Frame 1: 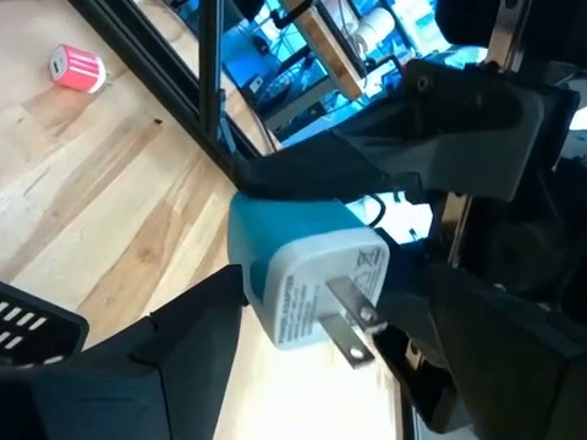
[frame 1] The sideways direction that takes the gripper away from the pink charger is right.
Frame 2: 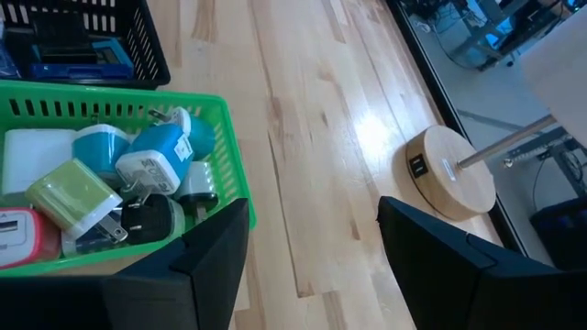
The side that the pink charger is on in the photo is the left.
